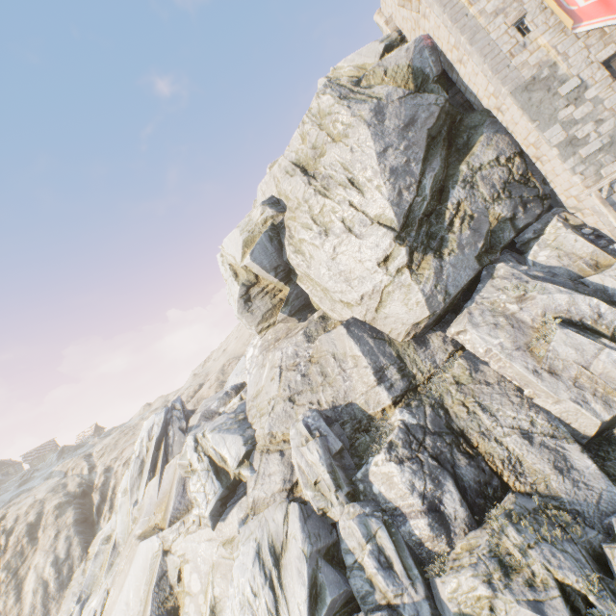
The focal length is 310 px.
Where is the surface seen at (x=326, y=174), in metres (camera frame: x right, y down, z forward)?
(1.04, -7.41, 17.12)

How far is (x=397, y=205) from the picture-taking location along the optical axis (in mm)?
14469

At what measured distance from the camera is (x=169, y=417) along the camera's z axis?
23.4m

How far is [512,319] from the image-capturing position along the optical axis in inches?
518

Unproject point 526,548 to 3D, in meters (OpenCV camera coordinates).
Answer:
(6.28, 6.88, 8.83)

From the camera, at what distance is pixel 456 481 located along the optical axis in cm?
1119

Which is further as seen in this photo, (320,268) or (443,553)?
(320,268)

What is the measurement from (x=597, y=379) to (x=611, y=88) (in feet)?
38.2

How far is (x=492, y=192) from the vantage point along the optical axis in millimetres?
14781

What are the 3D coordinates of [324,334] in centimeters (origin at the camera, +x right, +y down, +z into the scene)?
(98, 154, 1788)

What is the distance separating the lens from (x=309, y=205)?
17.9 meters

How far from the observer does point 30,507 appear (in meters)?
31.0

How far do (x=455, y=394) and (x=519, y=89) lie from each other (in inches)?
528

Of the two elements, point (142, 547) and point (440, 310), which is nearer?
point (440, 310)

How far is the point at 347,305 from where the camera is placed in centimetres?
1741

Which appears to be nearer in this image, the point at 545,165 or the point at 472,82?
the point at 545,165

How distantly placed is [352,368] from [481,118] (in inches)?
557

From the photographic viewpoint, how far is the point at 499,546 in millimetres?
9031

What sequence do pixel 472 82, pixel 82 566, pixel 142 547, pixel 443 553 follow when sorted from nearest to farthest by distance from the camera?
pixel 443 553 → pixel 472 82 → pixel 142 547 → pixel 82 566

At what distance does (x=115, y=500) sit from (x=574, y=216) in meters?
36.2

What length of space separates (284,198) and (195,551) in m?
20.6

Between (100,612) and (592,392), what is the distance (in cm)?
2668

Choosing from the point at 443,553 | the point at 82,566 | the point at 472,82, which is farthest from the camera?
the point at 82,566
